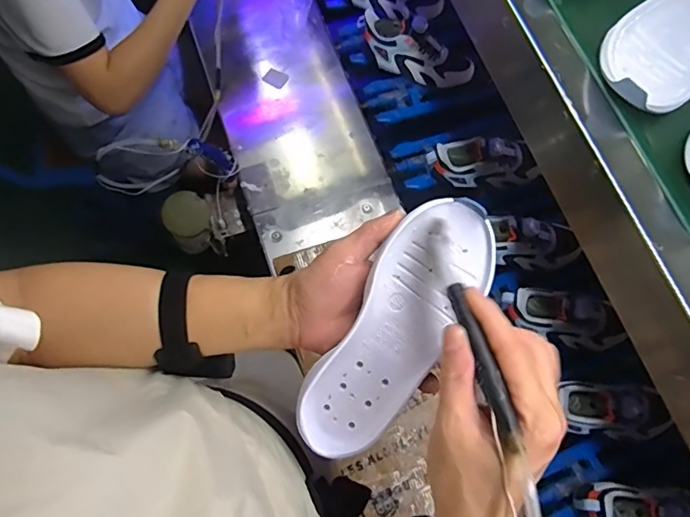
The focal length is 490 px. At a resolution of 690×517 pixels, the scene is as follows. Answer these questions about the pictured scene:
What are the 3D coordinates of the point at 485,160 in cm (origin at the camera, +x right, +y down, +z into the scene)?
(22.0, -15.3, 76.1)

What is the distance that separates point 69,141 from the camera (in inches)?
34.79

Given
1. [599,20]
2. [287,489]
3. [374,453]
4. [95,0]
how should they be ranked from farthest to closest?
[95,0] → [374,453] → [599,20] → [287,489]

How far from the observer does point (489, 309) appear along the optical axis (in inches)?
11.79

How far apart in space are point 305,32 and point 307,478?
0.74 metres

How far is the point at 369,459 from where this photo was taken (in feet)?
2.15

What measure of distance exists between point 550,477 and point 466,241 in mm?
503

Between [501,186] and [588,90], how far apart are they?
0.38m

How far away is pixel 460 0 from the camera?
847mm

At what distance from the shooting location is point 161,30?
69.0 cm

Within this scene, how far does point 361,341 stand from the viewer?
1.235 feet

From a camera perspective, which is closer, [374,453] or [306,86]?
[374,453]

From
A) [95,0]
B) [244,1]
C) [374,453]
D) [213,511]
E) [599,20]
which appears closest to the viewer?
[213,511]

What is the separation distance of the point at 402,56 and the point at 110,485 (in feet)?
2.58

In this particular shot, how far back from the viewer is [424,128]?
85.4cm

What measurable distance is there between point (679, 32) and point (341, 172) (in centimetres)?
47.8

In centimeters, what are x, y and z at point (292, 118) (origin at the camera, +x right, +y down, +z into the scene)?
(-8.7, -23.5, 81.7)

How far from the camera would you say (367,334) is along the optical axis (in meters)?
0.38

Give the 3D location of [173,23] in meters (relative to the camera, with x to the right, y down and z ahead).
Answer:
(-0.245, -0.337, 0.699)

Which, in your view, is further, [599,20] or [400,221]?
[599,20]

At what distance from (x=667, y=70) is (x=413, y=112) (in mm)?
490

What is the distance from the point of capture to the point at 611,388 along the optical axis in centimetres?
67.3

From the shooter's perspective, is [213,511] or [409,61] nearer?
[213,511]
